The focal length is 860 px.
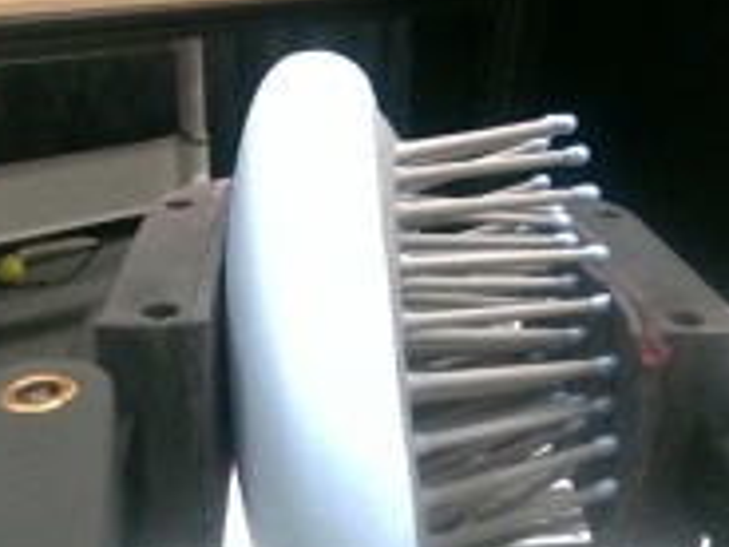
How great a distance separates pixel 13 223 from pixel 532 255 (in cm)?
168.8

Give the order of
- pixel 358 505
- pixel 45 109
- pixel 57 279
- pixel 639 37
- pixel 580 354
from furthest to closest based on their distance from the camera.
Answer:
pixel 57 279 > pixel 45 109 > pixel 639 37 > pixel 580 354 > pixel 358 505

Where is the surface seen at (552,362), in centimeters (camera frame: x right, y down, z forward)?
(2.0, 1.0, 9.4)

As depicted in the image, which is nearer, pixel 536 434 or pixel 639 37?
pixel 536 434

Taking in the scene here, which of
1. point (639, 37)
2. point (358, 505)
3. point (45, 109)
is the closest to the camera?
point (358, 505)

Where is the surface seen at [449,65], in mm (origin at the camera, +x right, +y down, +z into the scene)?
(142, -349, 1476)

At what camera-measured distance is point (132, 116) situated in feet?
5.885

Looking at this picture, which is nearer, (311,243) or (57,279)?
(311,243)

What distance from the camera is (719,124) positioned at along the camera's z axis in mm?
1305

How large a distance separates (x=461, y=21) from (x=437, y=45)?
0.054 m

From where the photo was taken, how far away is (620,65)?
1435 mm

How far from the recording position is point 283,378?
80 mm

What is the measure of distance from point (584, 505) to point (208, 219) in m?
0.055

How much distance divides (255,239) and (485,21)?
4.776ft

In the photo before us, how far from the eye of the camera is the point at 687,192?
4.482ft

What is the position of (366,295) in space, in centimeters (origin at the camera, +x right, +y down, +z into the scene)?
(0.0, 0.2, 8.3)

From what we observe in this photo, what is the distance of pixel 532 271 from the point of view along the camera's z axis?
10.4 cm

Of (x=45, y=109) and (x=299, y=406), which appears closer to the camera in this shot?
(x=299, y=406)

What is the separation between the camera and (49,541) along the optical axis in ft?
0.192

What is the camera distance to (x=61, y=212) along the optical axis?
1.694 metres

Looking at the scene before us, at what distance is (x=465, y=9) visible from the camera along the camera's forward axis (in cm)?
140.5
